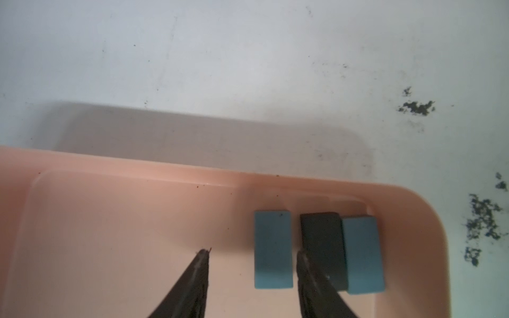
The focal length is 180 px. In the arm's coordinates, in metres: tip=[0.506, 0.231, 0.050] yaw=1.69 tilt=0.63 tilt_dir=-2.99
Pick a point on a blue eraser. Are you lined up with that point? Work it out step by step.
Blue eraser: at (272, 249)
Going straight down, the gripper lands at: (254, 247)
Offset right in the picture ≈ 0.011 m
Offset up in the picture ≈ -0.001 m
Picture right, in the arm's axes = (cos(yaw), sin(yaw)) = (cos(1.69), sin(1.69)) = (-0.119, 0.993)
Picture up, in the arm's axes = (-sin(yaw), cos(yaw)) = (-0.993, -0.119)
Move = offset right × picture right + offset up × picture up = 0.011 × (-0.119, 0.993) + (-0.001) × (-0.993, -0.119) = (0.000, 0.011) m
New position = tip + move = (0.506, 0.231) + (0.000, 0.011) = (0.506, 0.242) m
Length of the move = √(0.000² + 0.011²) = 0.011 m
Lined up (within 0.02 m)? 0.011 < 0.02, so yes
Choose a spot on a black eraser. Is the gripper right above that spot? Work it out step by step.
Black eraser: at (321, 239)
Going straight down, the gripper lands at: (254, 247)
Offset right in the picture ≈ 0.044 m
Offset up in the picture ≈ 0.005 m
Picture right, in the arm's axes = (cos(yaw), sin(yaw)) = (cos(1.69), sin(1.69)) = (-0.119, 0.993)
Picture up, in the arm's axes = (-sin(yaw), cos(yaw)) = (-0.993, -0.119)
Move = offset right × picture right + offset up × picture up = 0.044 × (-0.119, 0.993) + 0.005 × (-0.993, -0.119) = (-0.010, 0.043) m
New position = tip + move = (0.506, 0.231) + (-0.010, 0.043) = (0.496, 0.274) m
Length of the move = √((-0.010)² + 0.043²) = 0.044 m
Lined up (within 0.02 m)? 0.044 ≥ 0.02, so no
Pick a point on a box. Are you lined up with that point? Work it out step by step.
Box: at (110, 220)
Going straight down, the gripper lands at: (254, 247)
Offset right in the picture ≈ -0.102 m
Offset up in the picture ≈ 0.013 m
Picture right, in the arm's axes = (cos(yaw), sin(yaw)) = (cos(1.69), sin(1.69)) = (-0.119, 0.993)
Picture up, in the arm's axes = (-sin(yaw), cos(yaw)) = (-0.993, -0.119)
Move = offset right × picture right + offset up × picture up = -0.102 × (-0.119, 0.993) + 0.013 × (-0.993, -0.119) = (-0.001, -0.103) m
New position = tip + move = (0.506, 0.231) + (-0.001, -0.103) = (0.505, 0.128) m
Length of the move = √((-0.001)² + (-0.103)²) = 0.103 m
Lined up (within 0.02 m)? 0.103 ≥ 0.02, so no
